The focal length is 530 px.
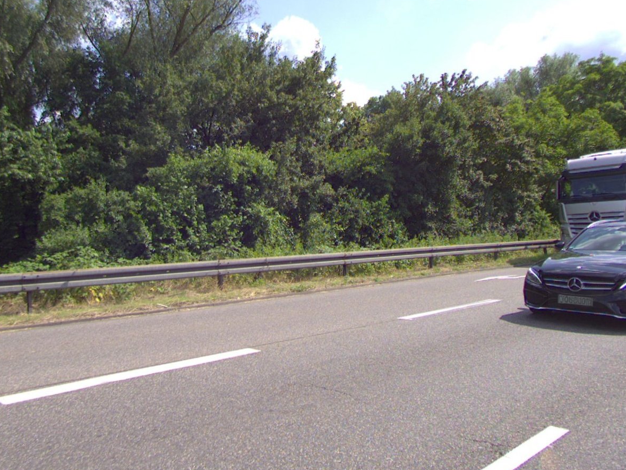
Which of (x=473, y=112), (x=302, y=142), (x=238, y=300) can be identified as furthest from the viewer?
(x=473, y=112)

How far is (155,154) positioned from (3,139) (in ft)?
21.9

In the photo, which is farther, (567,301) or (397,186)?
(397,186)

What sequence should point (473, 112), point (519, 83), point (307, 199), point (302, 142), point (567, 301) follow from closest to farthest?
point (567, 301) → point (307, 199) → point (302, 142) → point (473, 112) → point (519, 83)

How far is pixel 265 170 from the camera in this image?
55.5ft

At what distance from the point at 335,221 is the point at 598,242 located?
9.99 metres

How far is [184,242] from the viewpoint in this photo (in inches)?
553

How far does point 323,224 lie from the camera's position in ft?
62.6

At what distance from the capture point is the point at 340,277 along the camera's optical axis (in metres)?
13.7

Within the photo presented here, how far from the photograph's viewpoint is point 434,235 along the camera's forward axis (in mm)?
18927

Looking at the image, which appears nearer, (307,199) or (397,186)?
(307,199)

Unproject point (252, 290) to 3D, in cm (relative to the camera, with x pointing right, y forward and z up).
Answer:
(-132, 1136, -115)

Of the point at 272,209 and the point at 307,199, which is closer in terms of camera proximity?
the point at 272,209

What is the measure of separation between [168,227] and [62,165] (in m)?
9.17

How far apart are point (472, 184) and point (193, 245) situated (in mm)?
16849

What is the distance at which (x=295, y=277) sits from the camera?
13995 millimetres

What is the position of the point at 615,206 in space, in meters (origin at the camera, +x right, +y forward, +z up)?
(9.96, 19.30, 0.95)

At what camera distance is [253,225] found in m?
16.5

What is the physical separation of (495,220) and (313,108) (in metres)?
11.3

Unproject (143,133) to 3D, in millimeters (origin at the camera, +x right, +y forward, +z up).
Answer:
(-6676, 19944, 3859)

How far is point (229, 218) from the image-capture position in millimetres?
15753

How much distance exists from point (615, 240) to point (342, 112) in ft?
78.0

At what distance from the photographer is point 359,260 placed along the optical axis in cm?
1428
